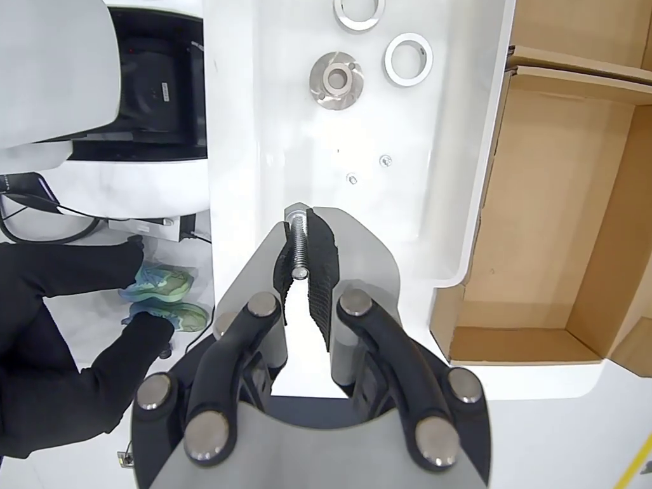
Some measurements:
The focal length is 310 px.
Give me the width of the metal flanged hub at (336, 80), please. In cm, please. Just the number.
5.7
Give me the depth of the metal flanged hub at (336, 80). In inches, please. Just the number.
12.0
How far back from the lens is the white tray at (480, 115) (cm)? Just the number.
25.0
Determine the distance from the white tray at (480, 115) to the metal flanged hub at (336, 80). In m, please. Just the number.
0.143
